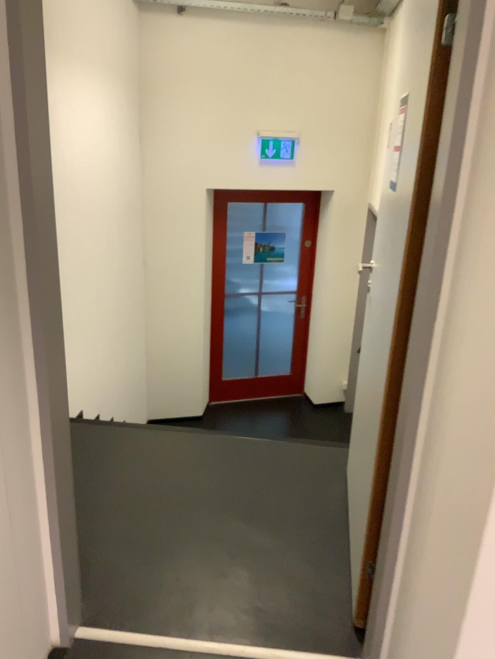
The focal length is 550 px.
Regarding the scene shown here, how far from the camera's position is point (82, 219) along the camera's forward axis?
10.9 feet

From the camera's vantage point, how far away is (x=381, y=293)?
1904 millimetres

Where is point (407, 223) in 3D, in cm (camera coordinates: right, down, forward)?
(42, -26, 143)

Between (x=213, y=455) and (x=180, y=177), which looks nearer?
(x=213, y=455)

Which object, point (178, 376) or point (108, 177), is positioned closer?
point (108, 177)

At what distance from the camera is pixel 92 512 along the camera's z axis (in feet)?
7.50

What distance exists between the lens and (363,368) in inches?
80.0

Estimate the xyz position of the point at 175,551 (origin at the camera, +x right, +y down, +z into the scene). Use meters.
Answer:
(-0.27, 0.86, 2.09)

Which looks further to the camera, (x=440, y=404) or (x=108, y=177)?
(x=108, y=177)

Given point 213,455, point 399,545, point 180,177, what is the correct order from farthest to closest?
point 180,177 → point 213,455 → point 399,545

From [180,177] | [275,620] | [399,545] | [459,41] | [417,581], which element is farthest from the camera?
[180,177]

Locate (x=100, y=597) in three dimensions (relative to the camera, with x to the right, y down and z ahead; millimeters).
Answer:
(-492, 929, 1866)

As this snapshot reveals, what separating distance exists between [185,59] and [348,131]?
1.46 metres

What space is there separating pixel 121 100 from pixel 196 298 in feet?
5.62

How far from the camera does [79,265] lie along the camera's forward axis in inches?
132

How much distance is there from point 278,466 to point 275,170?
2764 mm

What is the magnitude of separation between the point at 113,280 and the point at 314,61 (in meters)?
2.38

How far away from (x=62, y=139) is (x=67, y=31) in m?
0.50

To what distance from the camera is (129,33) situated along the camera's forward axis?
151 inches

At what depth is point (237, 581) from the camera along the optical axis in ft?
6.41

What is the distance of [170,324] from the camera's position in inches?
187

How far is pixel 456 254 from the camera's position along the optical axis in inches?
45.0

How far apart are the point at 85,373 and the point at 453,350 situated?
9.54ft
